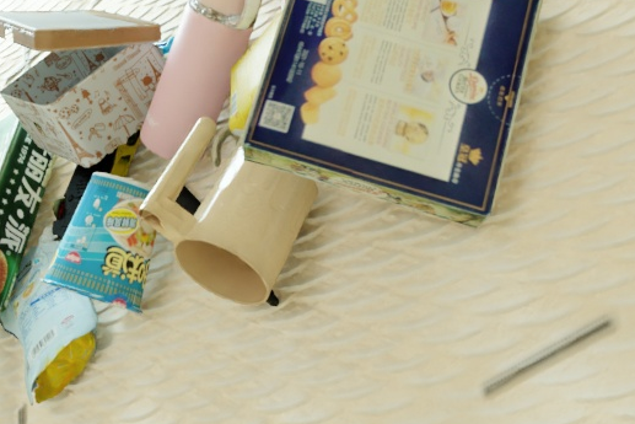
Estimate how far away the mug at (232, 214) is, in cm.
90.5
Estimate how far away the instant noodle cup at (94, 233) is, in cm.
102.8
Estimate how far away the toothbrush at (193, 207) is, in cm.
99.1
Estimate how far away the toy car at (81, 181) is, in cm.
115.6
